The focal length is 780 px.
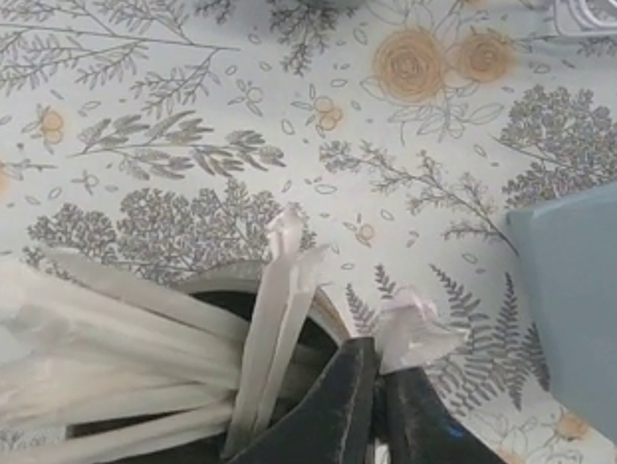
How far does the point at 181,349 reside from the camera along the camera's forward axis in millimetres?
277

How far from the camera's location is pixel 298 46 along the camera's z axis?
1.394 ft

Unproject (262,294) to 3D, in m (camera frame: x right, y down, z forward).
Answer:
(-0.014, 0.020, 0.254)

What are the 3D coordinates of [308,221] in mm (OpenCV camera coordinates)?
(1, -6, 425)

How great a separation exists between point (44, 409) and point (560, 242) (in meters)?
0.221

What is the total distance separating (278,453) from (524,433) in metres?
0.370

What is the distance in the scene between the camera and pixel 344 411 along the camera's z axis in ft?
0.344

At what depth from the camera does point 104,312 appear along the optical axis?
24.5 cm

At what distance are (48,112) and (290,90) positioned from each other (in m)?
0.127

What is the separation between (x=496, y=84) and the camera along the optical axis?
1.394 feet

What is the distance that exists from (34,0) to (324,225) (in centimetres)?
19.0

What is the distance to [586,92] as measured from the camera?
425 millimetres

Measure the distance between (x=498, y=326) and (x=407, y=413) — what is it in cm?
33.7

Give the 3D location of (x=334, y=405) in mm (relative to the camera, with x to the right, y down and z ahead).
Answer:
(4, 24, 107)

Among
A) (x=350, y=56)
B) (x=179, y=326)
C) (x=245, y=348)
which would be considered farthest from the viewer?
(x=350, y=56)

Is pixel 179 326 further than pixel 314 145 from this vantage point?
No

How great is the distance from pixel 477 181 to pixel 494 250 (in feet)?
0.130

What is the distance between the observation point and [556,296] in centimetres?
36.5

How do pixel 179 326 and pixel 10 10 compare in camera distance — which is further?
pixel 10 10

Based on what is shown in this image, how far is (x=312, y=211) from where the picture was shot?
42.5 centimetres

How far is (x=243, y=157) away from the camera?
425 millimetres

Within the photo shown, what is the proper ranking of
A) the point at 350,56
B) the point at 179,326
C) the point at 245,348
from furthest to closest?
the point at 350,56 > the point at 245,348 > the point at 179,326

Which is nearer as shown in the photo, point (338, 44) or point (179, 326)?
point (179, 326)
